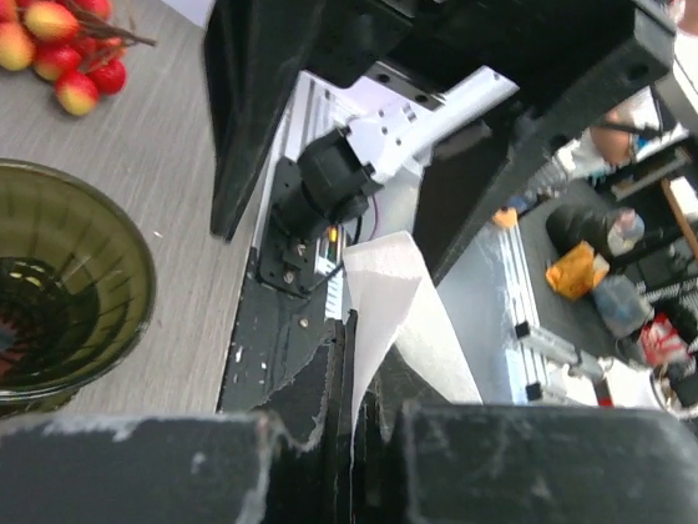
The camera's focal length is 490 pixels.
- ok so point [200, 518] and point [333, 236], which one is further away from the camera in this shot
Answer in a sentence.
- Between point [200, 518] and point [333, 236], the greater distance from the camera belongs to point [333, 236].
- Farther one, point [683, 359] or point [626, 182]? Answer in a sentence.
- Measured from the camera, the farther of point [683, 359] and point [626, 182] is point [626, 182].
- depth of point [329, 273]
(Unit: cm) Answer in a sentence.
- The image puts point [329, 273] at a depth of 56.3 cm.
